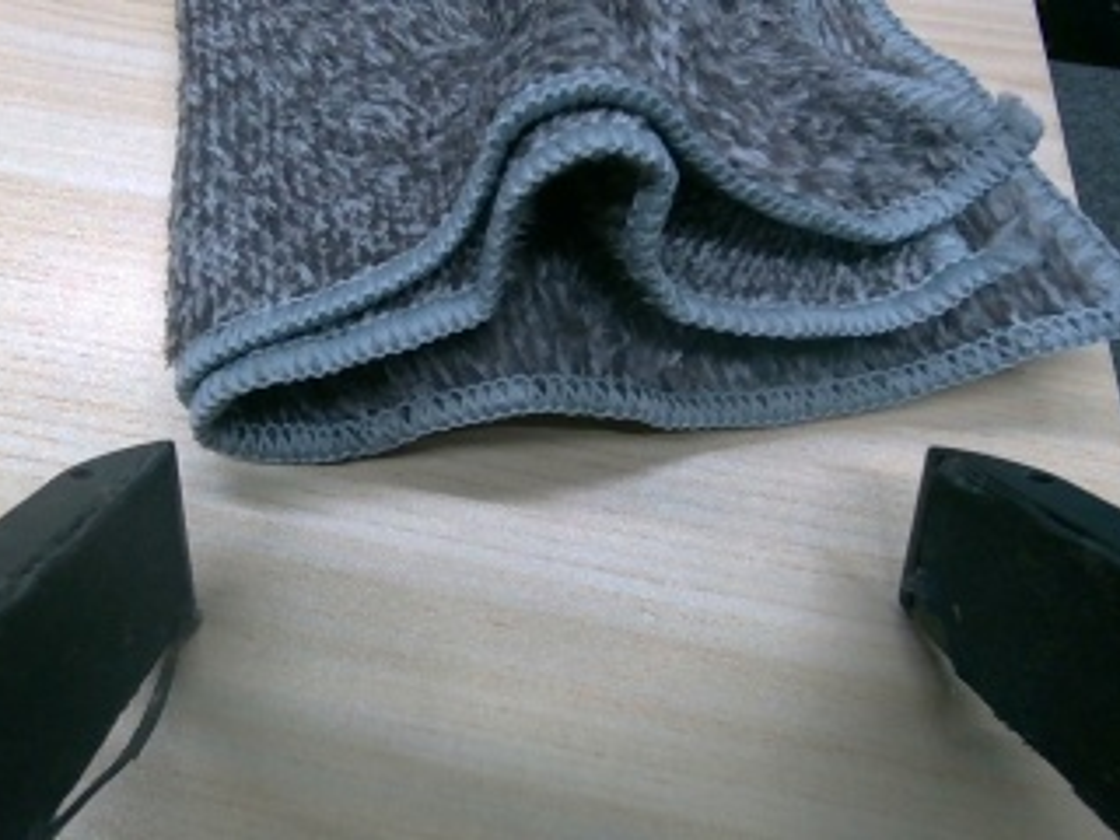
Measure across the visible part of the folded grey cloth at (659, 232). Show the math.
Actual span ≈ 13.6 cm
Endpoints: (169, 232), (1100, 232)
Apparent span = 1100 - 169 = 931 px
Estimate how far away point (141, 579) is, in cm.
7.2
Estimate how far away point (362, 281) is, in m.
0.095
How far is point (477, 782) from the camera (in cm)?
8.7
